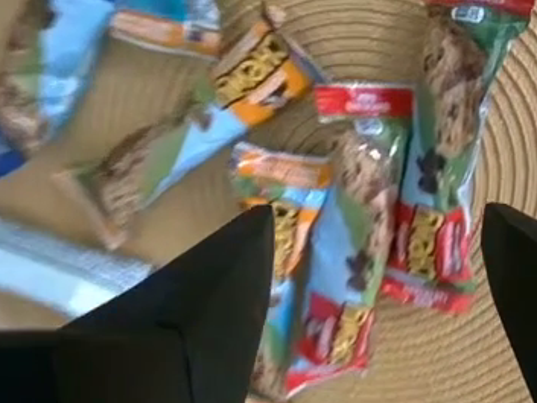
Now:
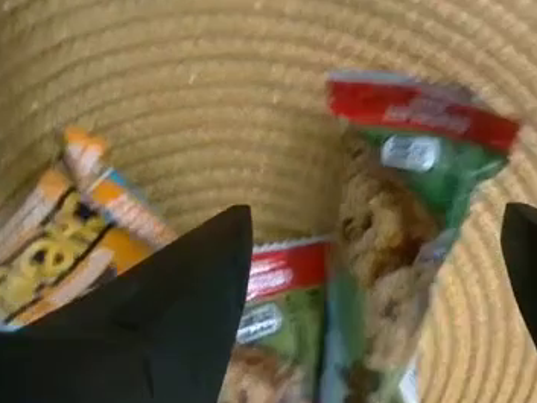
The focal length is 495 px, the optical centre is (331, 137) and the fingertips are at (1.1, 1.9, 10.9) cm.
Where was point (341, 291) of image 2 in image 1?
[421, 109]
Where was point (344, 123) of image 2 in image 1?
[428, 0]
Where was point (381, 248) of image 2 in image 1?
[448, 71]
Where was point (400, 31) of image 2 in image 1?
out of view
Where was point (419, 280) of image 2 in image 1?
[474, 97]
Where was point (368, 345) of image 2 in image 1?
[438, 137]
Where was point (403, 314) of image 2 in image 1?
[461, 114]
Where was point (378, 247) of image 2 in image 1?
[446, 70]
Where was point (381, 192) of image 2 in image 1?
[449, 35]
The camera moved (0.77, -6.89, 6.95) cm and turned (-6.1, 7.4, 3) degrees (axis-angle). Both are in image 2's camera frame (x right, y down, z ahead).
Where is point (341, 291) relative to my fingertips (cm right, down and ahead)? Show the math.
Same point in image 1: (421, 109)
Lens distortion: small
Corrected for the turn = (421, 109) rotated by (6.1, -7.4, -3) degrees = (354, 53)
Disparity in y = 53 - 291 = -238 px
Pixels from centre = 53 - 137 = -84 px
Depth = (focal length * move down - pixels from centre * move ahead) / disparity = (495 * (-6.89) - (-84) * 6.95) / (-238) = (-3410.55 - (-583.8)) / (-238) = -2826.75 / (-238) = 11.9 cm
Right of the camera = (x - centre x) * depth / focal length = (341 - 331) * 11.9 / 495 = 0.2 cm
Down from the camera = (y - centre y) * depth / focal length = (291 - 137) * 11.9 / 495 = 3.7 cm
Offset = (right, down, depth) - fingertips = (0.2, 3.7, 11.9) - (1.1, 1.9, 10.9) = (-0.9, 1.8, 1.0) cm
Between the fingers? no
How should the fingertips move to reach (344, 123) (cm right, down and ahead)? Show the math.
Same point in image 1: (428, 0)
Lens distortion: small
Corrected for the turn = (428, 0) rotated by (6.1, -7.4, -3) degrees = (356, -59)
Disparity in y = -59 - 123 = -182 px
Pixels from centre = -59 - 137 = -196 px
Depth = (focal length * move down - pixels from centre * move ahead) / disparity = (495 * (-6.89) - (-196) * 6.95) / (-182) = (-3410.55 - (-1362.2)) / (-182) = -2048.35 / (-182) = 11.3 cm
Right of the camera = (x - centre x) * depth / focal length = (344 - 331) * 11.3 / 495 = 0.3 cm
Down from the camera = (y - centre y) * depth / focal length = (123 - 137) * 11.3 / 495 = -0.3 cm
Offset = (right, down, depth) - fingertips = (0.3, -0.3, 11.3) - (1.1, 1.9, 10.9) = (-0.8, -2.2, 0.4) cm
Between the fingers? no
